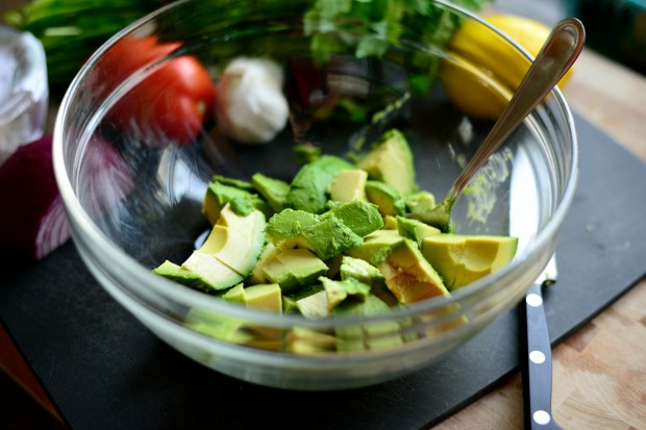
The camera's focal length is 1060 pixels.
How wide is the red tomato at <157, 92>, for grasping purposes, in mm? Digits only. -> 67
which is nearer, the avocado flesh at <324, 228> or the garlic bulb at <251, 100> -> avocado flesh
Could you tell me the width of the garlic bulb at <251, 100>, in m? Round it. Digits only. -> 0.05
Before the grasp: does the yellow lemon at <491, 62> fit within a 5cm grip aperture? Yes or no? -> no
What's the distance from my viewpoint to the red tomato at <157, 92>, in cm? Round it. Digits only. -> 60
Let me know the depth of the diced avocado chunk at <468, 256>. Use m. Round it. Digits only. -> 0.50
